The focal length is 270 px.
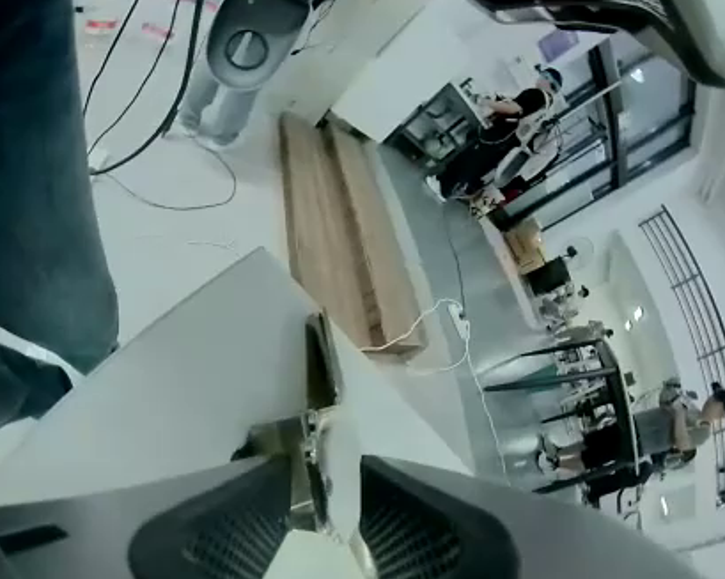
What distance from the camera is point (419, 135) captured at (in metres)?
2.435

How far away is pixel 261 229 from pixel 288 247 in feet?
0.490

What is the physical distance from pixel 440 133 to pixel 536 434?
113.83 inches

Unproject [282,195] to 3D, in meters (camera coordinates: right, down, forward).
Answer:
(-0.419, -0.516, 1.381)

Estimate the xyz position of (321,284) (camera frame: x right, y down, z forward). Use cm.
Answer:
(-18.5, -2.6, 121.4)

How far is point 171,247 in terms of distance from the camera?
0.824 m

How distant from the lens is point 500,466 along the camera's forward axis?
135.1 cm

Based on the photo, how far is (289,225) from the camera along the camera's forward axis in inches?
50.59

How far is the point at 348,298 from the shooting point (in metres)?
1.287

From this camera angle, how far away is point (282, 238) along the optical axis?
4.056 feet

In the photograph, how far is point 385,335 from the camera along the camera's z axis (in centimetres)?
122.0

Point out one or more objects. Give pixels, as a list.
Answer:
- strip (311, 393)

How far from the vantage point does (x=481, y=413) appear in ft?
4.684
